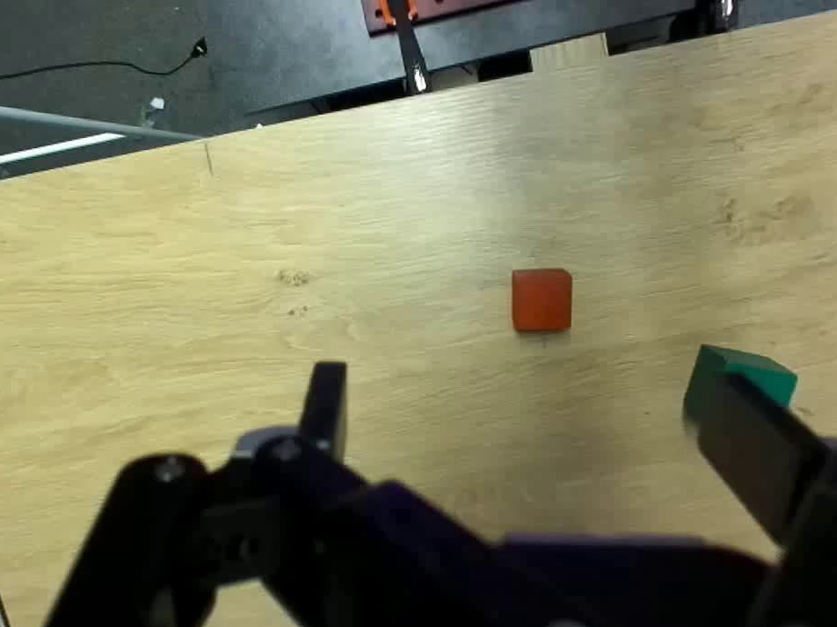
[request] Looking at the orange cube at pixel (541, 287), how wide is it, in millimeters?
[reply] roughly 44 millimeters
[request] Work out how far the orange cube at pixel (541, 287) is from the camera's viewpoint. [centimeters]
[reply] The depth is 50.6 centimeters.
